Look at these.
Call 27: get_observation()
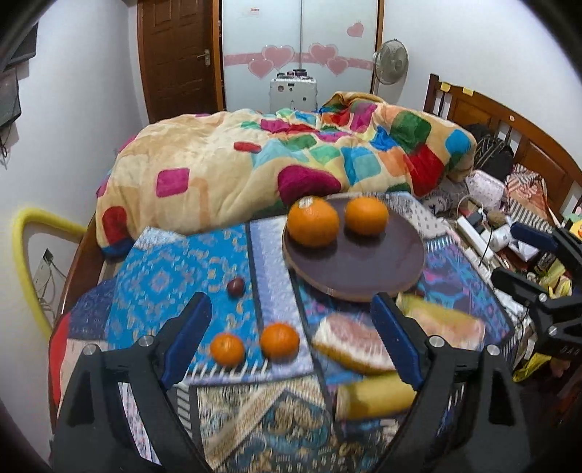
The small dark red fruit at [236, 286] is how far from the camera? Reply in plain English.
Looking through the camera, the small dark red fruit at [236, 286] is about 24 centimeters away.

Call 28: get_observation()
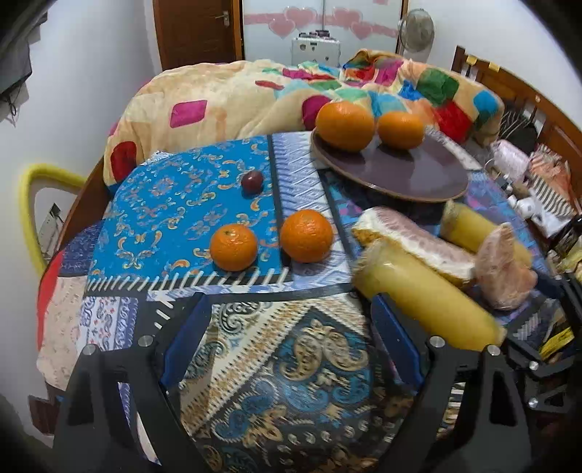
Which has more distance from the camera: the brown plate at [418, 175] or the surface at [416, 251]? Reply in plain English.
In this photo, of the surface at [416, 251] and the brown plate at [418, 175], the more distant one is the brown plate at [418, 175].

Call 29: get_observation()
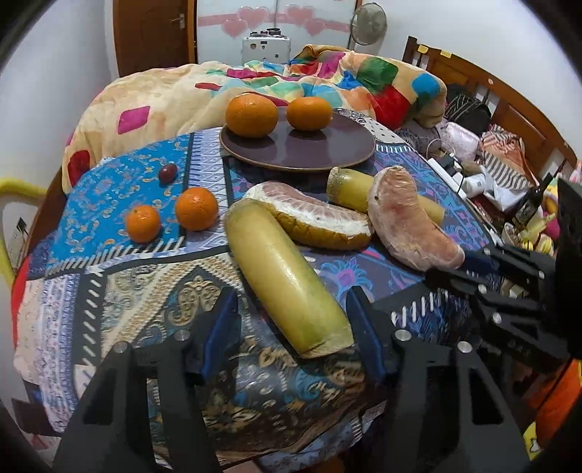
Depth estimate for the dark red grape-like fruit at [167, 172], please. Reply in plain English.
The dark red grape-like fruit at [167, 172] is at a depth of 21 centimeters.

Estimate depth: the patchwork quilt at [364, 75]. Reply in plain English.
From the lens, the patchwork quilt at [364, 75] is about 62 centimeters away.

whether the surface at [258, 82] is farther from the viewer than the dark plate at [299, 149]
yes

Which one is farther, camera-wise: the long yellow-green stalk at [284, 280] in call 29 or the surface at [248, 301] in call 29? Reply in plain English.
From the camera's viewpoint, the farther of the long yellow-green stalk at [284, 280] in call 29 and the surface at [248, 301] in call 29 is the surface at [248, 301] in call 29.

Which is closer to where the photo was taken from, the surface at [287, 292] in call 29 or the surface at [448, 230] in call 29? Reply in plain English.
In the comparison between the surface at [287, 292] in call 29 and the surface at [448, 230] in call 29, the closer to the camera is the surface at [287, 292] in call 29.

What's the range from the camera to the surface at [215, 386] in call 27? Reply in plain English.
The distance between the lens and the surface at [215, 386] in call 27 is 17 centimeters.

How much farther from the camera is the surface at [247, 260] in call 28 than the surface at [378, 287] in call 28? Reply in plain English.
With the surface at [378, 287] in call 28 set to zero depth, the surface at [247, 260] in call 28 sits at 3 centimeters.

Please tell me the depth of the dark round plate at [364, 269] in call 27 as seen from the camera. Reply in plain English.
The distance between the lens and the dark round plate at [364, 269] in call 27 is 27 centimeters.

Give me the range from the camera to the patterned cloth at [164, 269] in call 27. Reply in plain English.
In camera coordinates, the patterned cloth at [164, 269] in call 27 has a depth of 27 centimeters.

